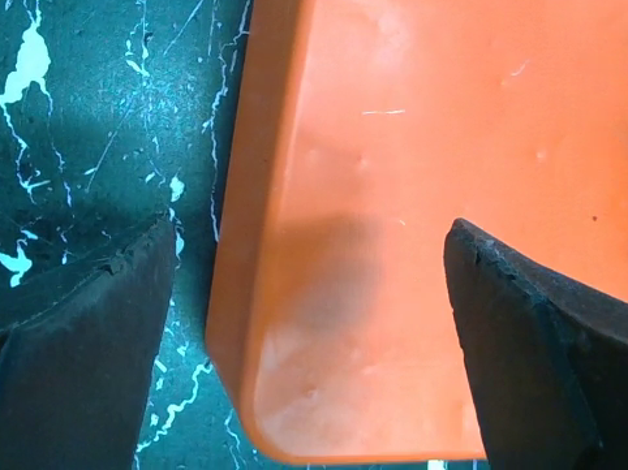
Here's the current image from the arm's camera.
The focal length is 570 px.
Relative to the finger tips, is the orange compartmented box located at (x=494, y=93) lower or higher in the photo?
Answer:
higher
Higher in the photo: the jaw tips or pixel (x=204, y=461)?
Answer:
the jaw tips
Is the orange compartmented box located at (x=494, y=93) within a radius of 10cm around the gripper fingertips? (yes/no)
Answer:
yes
